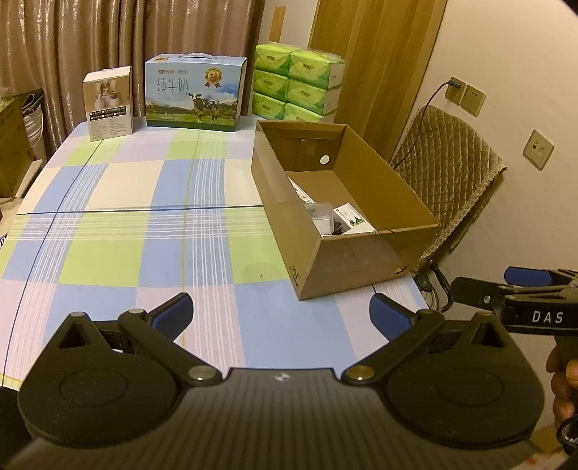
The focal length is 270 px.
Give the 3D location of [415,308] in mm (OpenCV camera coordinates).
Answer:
(218, 128, 391)

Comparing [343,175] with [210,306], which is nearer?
[210,306]

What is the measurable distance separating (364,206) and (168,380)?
53.4cm

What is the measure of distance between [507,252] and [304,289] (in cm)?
69.7

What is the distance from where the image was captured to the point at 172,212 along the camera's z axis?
18.10 inches

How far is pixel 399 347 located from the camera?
2.74 inches

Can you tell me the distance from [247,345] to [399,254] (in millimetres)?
247

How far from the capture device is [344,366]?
0.311 m

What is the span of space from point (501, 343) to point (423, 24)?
3.507 ft

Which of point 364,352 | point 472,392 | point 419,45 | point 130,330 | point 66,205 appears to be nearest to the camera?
point 472,392

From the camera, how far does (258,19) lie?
3.815 feet

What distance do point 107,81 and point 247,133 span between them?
418 millimetres

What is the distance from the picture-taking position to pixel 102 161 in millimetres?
530

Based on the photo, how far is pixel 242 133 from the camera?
28.18 inches

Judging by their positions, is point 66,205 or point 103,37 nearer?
point 66,205

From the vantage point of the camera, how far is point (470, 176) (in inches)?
25.95

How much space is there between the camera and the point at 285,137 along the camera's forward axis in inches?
21.29

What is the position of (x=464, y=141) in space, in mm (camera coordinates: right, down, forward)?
(570, -280, 676)

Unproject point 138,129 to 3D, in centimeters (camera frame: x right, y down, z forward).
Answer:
(-41.2, -28.9, 65.6)

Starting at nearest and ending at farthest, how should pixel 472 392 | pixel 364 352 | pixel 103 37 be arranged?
pixel 472 392, pixel 364 352, pixel 103 37

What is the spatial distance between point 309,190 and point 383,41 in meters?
0.634

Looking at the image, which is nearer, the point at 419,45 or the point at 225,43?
the point at 419,45

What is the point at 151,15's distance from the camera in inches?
37.89
